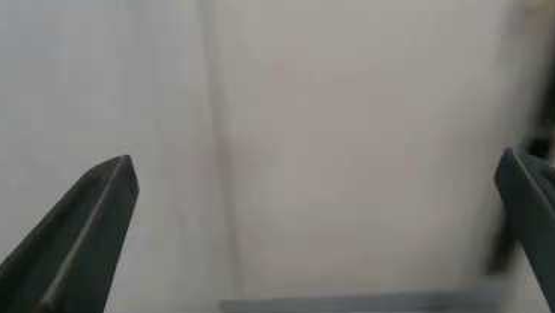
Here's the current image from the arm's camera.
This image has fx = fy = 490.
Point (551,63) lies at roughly 58 cm from the camera.
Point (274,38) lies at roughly 55 cm from the camera.
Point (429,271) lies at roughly 77 cm from the camera.
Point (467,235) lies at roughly 73 cm from the camera.
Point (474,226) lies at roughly 72 cm from the camera.
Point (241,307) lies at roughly 88 cm from the camera.
